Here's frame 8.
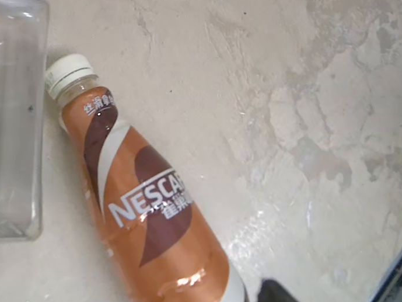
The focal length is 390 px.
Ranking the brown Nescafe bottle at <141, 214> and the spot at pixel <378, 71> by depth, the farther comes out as the spot at pixel <378, 71>.
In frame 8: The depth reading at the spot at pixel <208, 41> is 30 cm.
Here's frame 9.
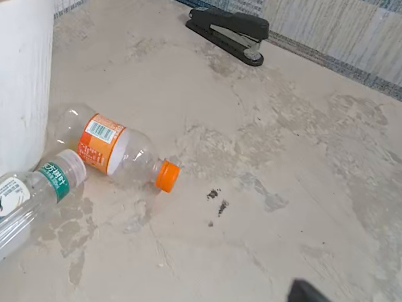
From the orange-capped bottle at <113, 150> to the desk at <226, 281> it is 17 cm.
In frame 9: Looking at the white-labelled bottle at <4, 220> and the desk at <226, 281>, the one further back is the desk.
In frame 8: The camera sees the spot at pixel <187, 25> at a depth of 30 cm.
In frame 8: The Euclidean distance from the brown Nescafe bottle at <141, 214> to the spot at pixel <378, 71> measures 25 cm.
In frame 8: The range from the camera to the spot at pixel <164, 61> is 29 cm.
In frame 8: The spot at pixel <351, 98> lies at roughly 35 cm from the camera.
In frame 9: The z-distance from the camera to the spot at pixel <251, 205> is 51 cm.
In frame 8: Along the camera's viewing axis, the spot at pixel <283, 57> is 33 cm out.
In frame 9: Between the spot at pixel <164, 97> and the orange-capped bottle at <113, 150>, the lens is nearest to the orange-capped bottle at <113, 150>.
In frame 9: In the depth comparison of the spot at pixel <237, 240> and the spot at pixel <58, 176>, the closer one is the spot at pixel <58, 176>.
